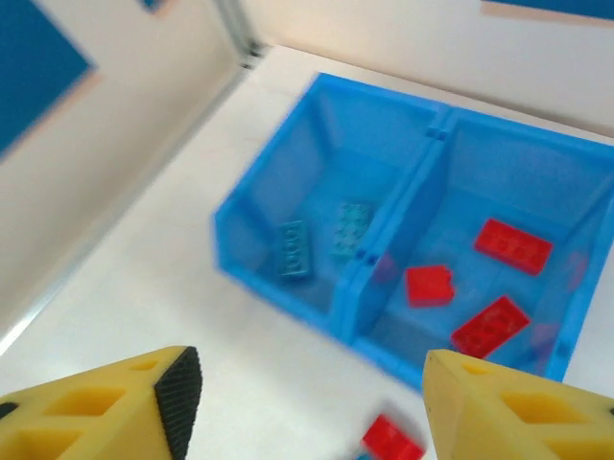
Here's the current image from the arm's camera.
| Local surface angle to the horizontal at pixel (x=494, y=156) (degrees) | 88° |
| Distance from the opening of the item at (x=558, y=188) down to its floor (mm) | 108 mm |
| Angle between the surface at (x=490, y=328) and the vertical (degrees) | 89° |
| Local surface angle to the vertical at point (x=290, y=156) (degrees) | 2° |
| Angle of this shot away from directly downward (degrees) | 30° |
